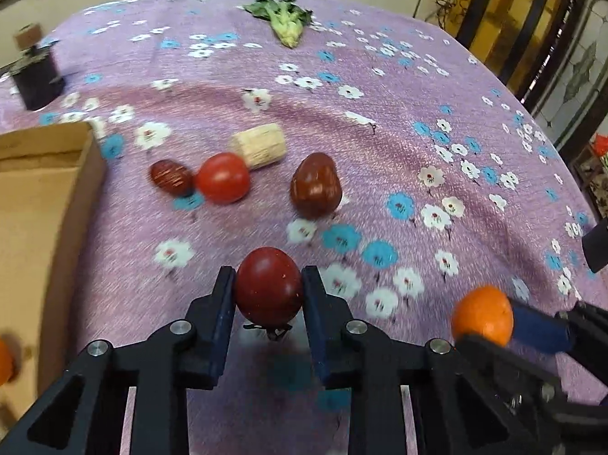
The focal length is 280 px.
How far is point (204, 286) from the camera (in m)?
0.140
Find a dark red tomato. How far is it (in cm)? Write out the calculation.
Pixel: (267, 290)
Edges: (234, 287), (301, 287)
Apparent size = 301 - 234 = 67 px
Actual size ≈ 2.6 cm
Depth = focal length * actual size / apparent size = 280 * 2.6 / 67 = 10.9 cm
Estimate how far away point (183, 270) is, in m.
0.144
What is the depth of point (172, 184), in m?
0.161
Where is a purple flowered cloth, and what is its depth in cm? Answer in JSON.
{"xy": [459, 198], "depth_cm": 17.9}
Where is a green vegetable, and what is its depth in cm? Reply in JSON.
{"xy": [287, 20], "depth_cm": 31.9}
